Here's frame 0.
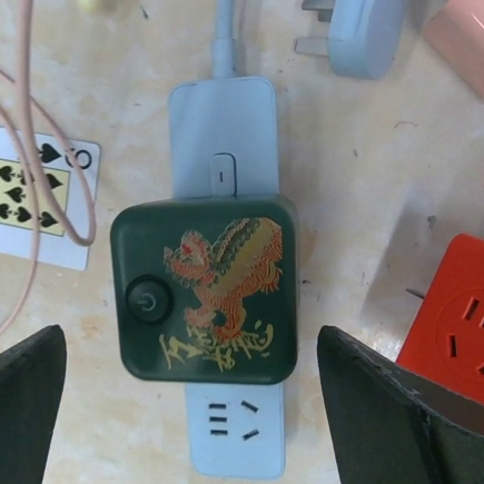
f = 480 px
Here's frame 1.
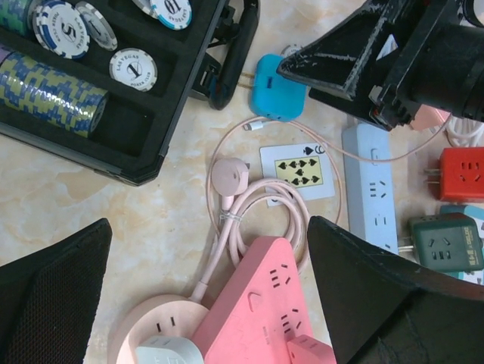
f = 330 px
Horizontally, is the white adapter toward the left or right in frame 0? right
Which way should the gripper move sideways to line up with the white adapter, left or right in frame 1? right
